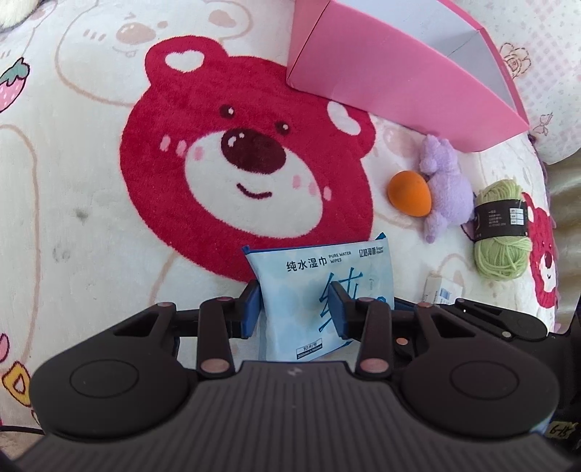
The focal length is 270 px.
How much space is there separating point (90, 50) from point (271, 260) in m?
0.286

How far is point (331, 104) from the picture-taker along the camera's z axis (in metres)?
0.255

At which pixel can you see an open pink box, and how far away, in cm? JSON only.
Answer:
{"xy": [381, 73], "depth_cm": 20.3}

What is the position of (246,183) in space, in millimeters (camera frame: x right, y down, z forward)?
(-36, -31, 205)

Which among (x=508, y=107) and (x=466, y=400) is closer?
(x=466, y=400)

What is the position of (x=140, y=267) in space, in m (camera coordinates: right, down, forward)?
(-0.104, 0.030, 0.164)

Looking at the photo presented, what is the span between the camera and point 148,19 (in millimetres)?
205

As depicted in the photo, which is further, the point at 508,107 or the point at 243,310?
the point at 508,107

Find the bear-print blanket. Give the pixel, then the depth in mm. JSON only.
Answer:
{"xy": [73, 181], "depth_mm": 157}

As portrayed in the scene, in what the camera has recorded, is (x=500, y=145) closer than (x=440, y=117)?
No

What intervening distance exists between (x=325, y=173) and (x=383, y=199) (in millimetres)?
65

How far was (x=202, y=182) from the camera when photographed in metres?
0.194

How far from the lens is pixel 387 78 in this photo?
209 millimetres

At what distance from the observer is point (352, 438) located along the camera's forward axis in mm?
39

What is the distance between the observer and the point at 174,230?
17.8 centimetres

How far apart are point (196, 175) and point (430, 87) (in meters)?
0.221

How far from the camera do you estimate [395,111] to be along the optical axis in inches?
10.09

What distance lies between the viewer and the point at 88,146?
0.546ft

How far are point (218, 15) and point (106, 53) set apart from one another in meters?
0.131
